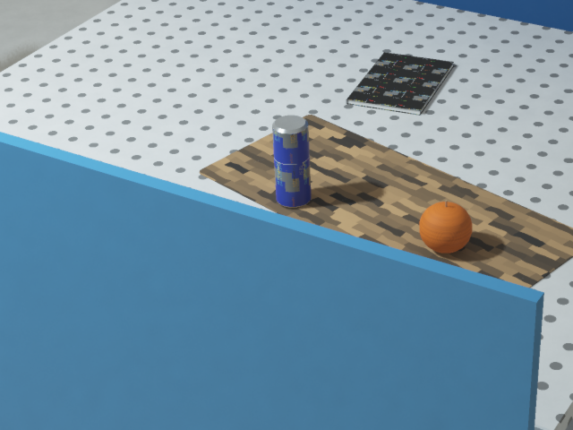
sensor-to-book near 400,83 distance ... 233 centimeters
Distance (the spot at 283,155, the book near 400,83) ... 44 centimeters
the spot at 371,75 camera distance ... 236 centimeters
